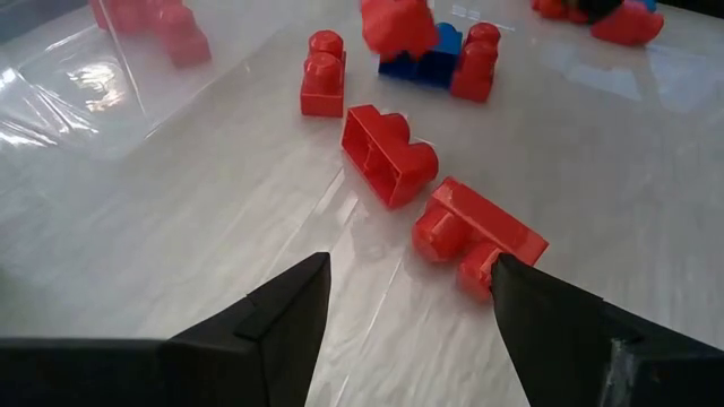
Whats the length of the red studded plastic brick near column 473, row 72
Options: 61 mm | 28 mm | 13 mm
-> 61 mm
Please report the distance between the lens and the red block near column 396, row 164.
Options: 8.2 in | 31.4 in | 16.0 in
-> 8.2 in
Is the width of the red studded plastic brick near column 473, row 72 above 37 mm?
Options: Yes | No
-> No
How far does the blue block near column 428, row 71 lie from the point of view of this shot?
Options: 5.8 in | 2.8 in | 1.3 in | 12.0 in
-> 12.0 in
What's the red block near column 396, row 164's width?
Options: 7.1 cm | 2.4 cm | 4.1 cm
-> 4.1 cm
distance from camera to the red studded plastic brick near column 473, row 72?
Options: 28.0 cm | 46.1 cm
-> 28.0 cm
